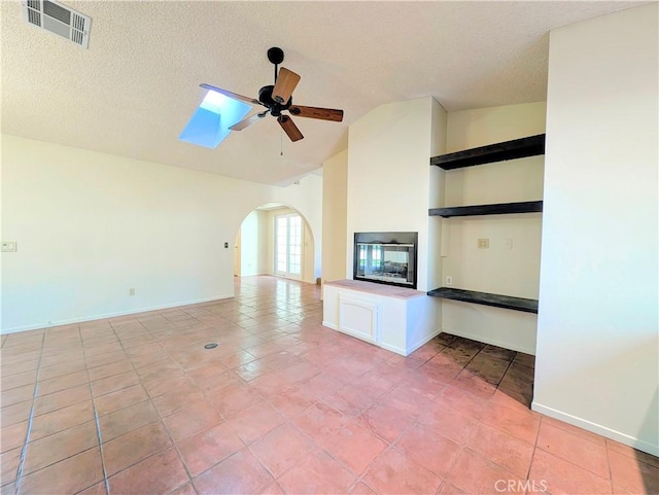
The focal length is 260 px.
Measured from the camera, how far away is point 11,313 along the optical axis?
345 cm

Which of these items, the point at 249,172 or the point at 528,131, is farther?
the point at 249,172

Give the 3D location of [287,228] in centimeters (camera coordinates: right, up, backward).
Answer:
(-137, 61, -850)

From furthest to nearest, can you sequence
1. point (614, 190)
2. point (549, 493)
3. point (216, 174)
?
point (216, 174) > point (614, 190) > point (549, 493)

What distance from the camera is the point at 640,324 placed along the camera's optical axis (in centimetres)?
161

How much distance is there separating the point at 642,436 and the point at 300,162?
5.21 m

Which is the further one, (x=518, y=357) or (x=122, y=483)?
(x=518, y=357)

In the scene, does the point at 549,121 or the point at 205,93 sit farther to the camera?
the point at 205,93

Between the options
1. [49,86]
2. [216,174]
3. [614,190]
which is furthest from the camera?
[216,174]

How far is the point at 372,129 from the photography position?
3.56 meters

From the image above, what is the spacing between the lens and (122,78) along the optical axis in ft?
8.52

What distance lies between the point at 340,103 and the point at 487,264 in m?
2.71

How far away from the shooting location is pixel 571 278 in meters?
1.83

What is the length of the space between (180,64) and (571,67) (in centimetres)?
323

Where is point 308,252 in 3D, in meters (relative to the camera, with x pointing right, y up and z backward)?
(-0.62, -0.15, -7.57)

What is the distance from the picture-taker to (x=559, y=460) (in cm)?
153

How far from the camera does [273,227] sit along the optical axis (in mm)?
8961

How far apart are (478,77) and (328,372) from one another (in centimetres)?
326

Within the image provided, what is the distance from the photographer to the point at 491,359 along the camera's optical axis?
278cm

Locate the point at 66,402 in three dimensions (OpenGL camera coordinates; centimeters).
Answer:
(-208, -123, -205)

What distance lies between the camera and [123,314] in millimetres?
4281

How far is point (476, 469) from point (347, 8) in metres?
3.06

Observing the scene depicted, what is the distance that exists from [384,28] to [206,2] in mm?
1316
